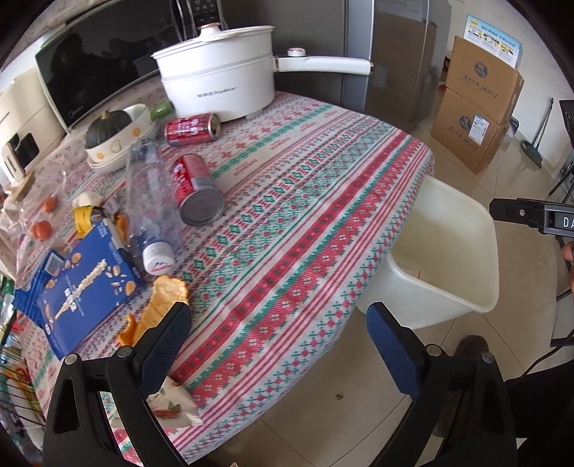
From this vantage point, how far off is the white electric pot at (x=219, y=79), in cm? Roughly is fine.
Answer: 28 cm
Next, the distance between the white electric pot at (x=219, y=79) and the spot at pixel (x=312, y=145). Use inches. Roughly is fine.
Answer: 8 in
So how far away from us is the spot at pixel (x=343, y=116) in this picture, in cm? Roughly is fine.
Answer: 36 cm
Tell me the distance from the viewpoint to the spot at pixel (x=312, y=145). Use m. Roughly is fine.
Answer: 0.31 m
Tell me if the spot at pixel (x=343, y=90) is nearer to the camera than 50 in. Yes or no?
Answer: Yes
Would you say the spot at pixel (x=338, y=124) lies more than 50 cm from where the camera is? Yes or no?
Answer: No
